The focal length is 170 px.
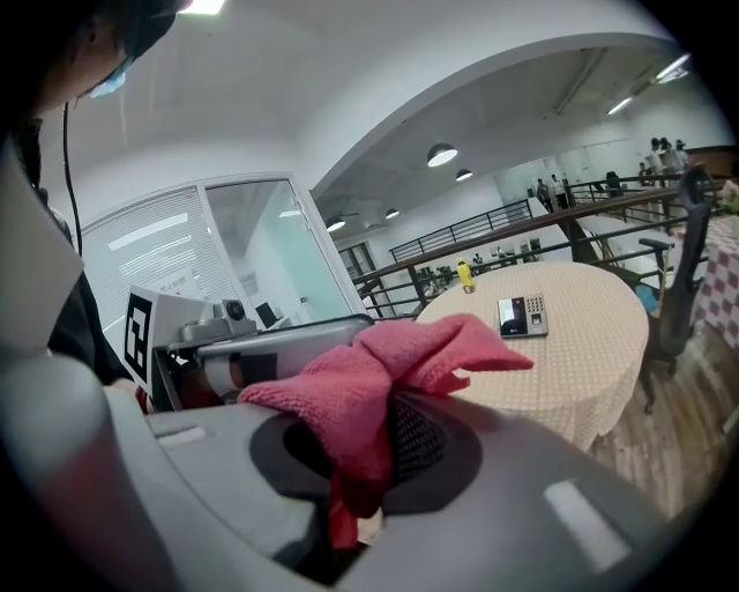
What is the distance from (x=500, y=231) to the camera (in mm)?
1310

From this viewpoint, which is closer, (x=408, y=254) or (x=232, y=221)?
(x=232, y=221)

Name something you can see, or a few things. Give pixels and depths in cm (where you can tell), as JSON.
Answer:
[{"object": "round table", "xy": [577, 359]}, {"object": "yellow bottle", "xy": [464, 274], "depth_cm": 115.3}, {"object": "cloth", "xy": [393, 363]}]

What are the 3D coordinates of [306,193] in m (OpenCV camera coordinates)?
(-0.914, -1.425, 2.222)

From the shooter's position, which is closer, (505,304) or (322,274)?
(505,304)

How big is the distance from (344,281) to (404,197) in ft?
23.804

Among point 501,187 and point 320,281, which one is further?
point 501,187

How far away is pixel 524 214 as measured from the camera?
235.68 inches

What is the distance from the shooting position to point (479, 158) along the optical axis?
537.4 centimetres

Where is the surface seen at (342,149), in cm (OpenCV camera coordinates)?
(-34.1, -175.2, 176.4)

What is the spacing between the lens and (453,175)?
21.669ft

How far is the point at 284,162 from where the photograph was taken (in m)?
2.002

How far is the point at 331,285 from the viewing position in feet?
8.203

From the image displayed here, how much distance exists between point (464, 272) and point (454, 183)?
830.7 centimetres

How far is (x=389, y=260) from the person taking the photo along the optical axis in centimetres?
1035.1

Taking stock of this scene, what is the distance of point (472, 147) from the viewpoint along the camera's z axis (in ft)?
15.876

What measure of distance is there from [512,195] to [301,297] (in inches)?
369.41

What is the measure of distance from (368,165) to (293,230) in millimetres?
4892
